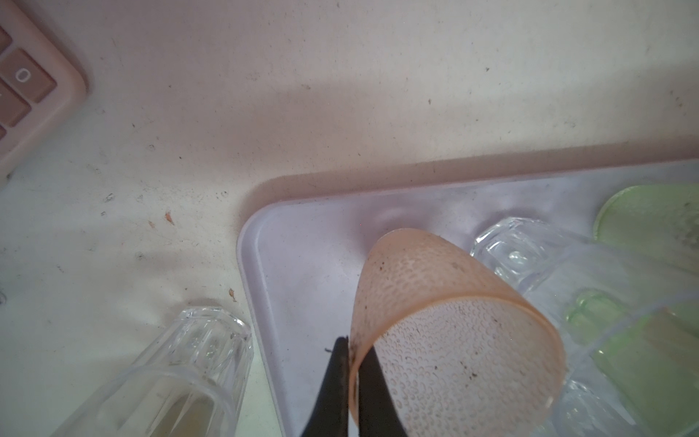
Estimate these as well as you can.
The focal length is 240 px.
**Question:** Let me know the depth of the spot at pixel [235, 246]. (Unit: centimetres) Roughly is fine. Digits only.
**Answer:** 16

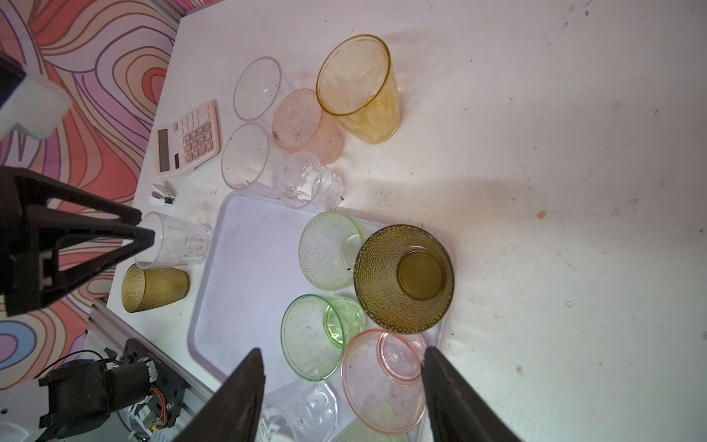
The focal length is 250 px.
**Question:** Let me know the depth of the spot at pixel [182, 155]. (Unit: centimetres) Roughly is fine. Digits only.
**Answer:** 49

